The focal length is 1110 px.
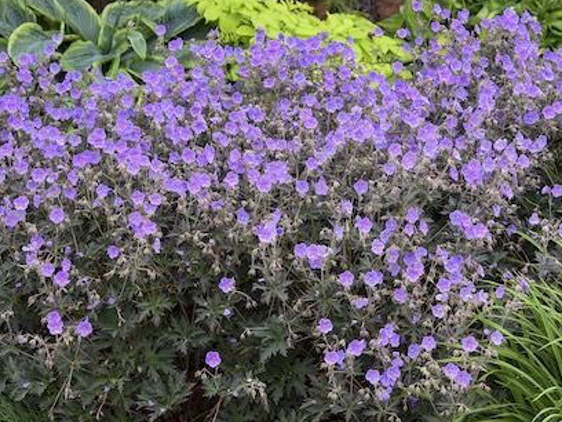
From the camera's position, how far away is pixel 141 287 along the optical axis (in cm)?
284

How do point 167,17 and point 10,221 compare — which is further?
point 167,17

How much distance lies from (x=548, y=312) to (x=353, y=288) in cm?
49

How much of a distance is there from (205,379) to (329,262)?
422 mm

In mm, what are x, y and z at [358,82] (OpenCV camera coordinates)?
(247, -408, 3518)

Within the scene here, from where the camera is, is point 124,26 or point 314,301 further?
point 124,26

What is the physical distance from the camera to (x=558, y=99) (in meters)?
3.46

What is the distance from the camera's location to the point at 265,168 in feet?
9.78

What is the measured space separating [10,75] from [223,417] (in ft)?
5.05

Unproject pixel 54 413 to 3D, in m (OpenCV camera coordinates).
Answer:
(-0.60, 0.54, 2.97)

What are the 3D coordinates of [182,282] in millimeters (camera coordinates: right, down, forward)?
(-249, 179, 2812)

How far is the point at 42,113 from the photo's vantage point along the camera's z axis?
12.9 ft

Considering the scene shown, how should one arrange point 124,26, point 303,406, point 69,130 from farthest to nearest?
point 124,26, point 69,130, point 303,406

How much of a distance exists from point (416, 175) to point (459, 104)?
2.42ft

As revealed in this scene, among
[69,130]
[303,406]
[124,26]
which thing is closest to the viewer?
[303,406]

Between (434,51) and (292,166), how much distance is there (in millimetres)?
1068

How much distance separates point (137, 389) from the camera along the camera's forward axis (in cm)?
290

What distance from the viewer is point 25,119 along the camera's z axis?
11.5 feet

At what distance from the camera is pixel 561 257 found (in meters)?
3.14

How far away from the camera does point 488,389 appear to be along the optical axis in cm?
263

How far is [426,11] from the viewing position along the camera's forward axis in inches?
207

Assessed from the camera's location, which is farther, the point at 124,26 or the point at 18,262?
the point at 124,26

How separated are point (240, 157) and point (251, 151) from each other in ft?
0.32
